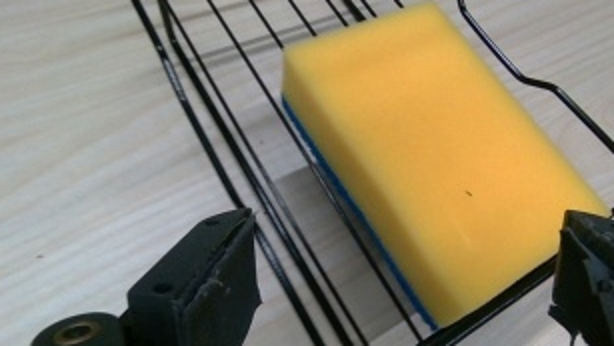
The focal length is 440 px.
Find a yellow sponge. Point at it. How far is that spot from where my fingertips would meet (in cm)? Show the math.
Where the fingertips would meet: at (405, 243), depth ≈ 11.4 cm
Yellow sponge: at (435, 155), depth ≈ 14.7 cm
Forward = object depth - fingertip depth = 14.7 - 11.4 = 3.3 cm
Right of the fingertips ≈ 1.3 cm
Down from the fingertips ≈ -2.7 cm
Straight-line distance = √(forward² + right² + down²) = √(3.3² + 1.3² + (-2.7)²) = 4.5 cm
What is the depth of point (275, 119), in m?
0.221
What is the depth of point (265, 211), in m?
0.200
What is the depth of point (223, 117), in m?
0.216
